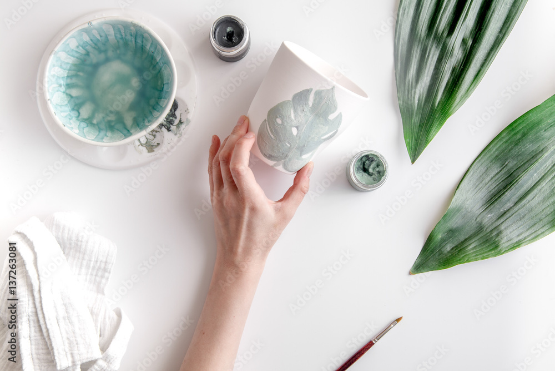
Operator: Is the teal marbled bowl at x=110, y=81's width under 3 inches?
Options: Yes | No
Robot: No
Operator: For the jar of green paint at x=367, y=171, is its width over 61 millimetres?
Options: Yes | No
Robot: No
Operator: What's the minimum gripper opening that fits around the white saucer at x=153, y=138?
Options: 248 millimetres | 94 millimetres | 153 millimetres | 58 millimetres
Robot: 153 millimetres
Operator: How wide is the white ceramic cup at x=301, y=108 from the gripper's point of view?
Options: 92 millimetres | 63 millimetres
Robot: 92 millimetres
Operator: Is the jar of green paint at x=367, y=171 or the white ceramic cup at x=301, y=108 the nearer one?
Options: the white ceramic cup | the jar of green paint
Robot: the white ceramic cup
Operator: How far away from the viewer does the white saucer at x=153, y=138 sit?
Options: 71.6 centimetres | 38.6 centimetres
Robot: 38.6 centimetres
